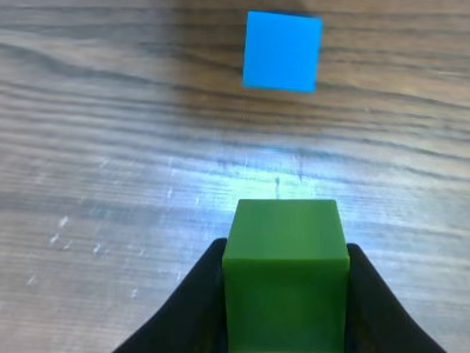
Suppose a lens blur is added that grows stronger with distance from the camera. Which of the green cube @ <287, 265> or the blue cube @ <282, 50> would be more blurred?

the blue cube

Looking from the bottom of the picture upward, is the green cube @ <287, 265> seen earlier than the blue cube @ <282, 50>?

yes

